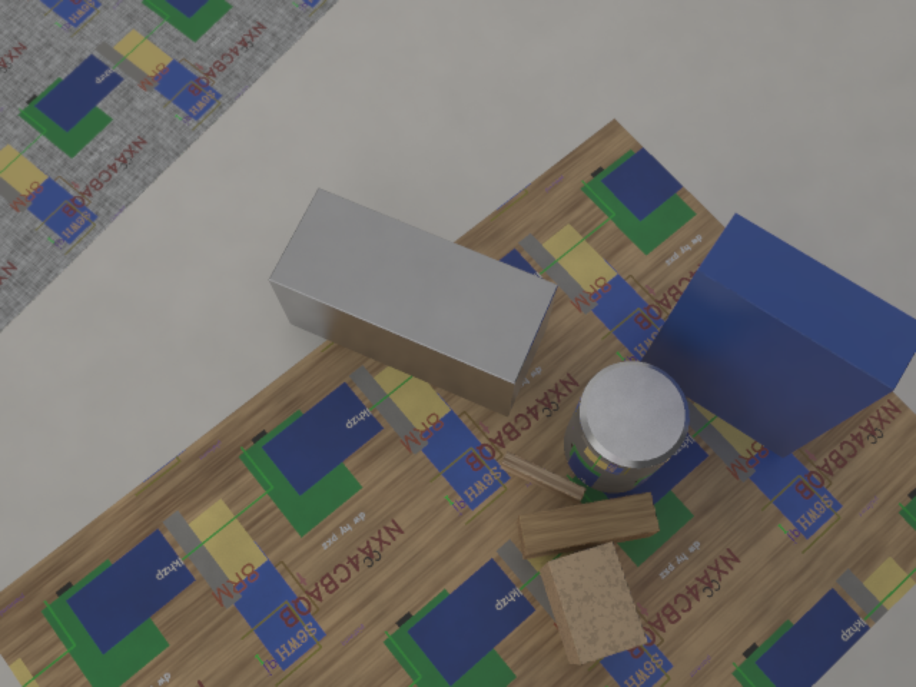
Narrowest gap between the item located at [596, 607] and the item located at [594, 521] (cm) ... 0.4
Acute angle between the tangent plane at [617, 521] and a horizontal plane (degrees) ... 0
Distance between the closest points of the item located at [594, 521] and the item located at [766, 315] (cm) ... 9.0
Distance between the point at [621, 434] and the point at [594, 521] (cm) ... 8.6
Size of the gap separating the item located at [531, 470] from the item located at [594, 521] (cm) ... 0.5
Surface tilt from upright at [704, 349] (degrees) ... 0
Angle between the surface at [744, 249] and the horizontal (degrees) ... 0
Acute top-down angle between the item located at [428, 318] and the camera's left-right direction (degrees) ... 24
